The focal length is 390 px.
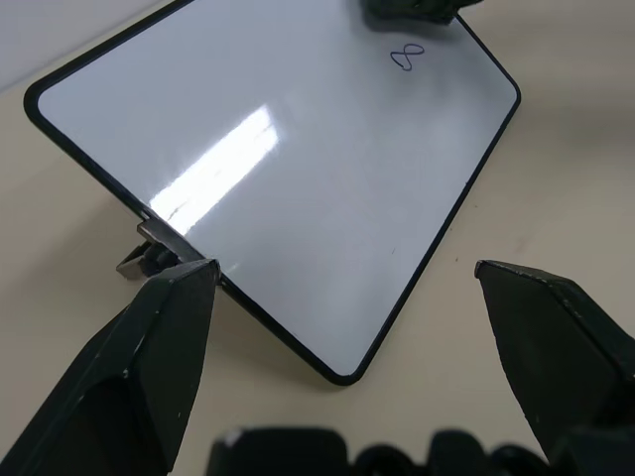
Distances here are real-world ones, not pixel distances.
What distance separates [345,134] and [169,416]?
18.8 centimetres

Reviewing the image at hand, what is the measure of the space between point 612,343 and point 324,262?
0.477ft

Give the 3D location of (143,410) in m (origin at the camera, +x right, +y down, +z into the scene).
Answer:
(-0.028, 0.028, 0.063)

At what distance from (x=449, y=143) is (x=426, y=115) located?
25mm

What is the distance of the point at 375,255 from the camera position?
216mm

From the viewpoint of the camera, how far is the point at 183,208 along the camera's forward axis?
0.578 feet

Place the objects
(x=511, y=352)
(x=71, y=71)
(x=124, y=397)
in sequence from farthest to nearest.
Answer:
(x=71, y=71)
(x=511, y=352)
(x=124, y=397)

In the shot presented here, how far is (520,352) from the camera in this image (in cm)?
8.3

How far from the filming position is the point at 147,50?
182 millimetres

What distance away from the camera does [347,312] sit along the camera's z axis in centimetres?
20.0

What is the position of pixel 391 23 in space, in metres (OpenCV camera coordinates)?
(0.050, -0.148, 0.265)

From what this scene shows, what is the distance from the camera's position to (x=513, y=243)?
243 millimetres

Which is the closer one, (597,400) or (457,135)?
(597,400)

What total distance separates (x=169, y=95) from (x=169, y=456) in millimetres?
162

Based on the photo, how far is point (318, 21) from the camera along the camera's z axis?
0.237 meters

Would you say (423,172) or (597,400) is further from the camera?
(423,172)

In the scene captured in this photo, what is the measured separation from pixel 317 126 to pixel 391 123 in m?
0.053

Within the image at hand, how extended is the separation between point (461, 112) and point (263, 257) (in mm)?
186

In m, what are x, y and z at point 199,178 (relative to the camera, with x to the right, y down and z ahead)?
(-0.055, -0.029, 0.182)

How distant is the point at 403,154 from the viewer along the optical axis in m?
0.243

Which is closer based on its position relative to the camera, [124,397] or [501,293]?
[124,397]

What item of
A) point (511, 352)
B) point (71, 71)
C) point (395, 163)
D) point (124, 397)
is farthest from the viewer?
point (395, 163)

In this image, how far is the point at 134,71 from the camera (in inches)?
6.99
